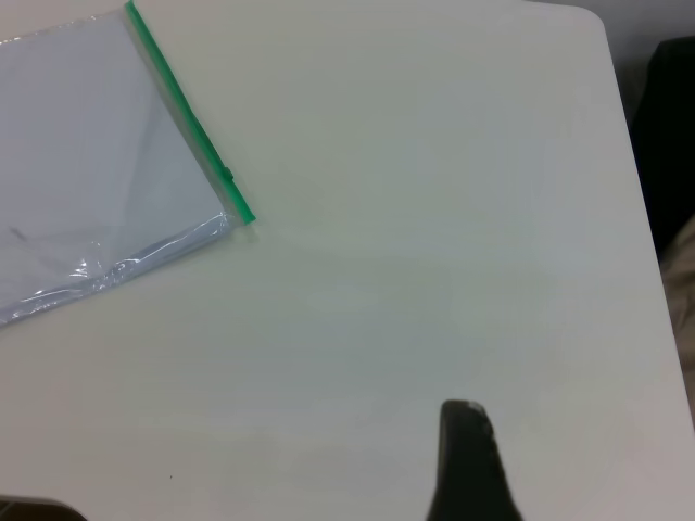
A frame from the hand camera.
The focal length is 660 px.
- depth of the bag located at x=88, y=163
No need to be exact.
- 57 cm
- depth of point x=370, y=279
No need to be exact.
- 54 cm
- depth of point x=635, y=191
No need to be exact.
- 60 cm
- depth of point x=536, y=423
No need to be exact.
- 49 cm
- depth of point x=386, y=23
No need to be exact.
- 69 cm
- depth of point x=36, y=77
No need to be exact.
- 62 cm
